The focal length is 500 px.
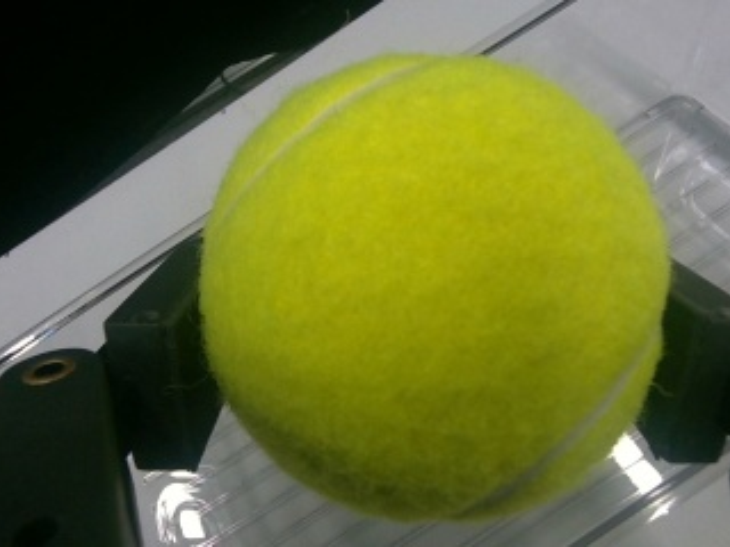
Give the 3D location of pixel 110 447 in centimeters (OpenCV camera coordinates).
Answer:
(-3.0, 2.1, 5.9)

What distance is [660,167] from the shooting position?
17.5 centimetres

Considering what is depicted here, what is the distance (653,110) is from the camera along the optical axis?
185 mm

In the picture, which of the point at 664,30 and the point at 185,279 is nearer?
the point at 185,279

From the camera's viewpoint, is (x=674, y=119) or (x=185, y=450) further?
(x=674, y=119)

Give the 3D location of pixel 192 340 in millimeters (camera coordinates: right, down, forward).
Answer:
(-27, 11, 79)

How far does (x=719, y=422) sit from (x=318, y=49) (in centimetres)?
24.1

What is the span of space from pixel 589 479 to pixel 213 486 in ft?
0.39

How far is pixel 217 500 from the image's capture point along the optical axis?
0.542 ft

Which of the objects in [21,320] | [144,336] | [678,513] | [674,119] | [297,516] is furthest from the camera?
[21,320]

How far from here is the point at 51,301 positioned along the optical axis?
0.742 feet

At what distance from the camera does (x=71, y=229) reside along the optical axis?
24.2cm

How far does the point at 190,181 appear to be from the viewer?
0.777ft

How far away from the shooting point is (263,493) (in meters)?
0.16

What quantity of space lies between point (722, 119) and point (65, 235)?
0.935 feet

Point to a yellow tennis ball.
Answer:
(427,283)

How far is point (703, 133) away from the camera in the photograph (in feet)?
0.58

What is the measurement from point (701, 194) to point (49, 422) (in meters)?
0.19
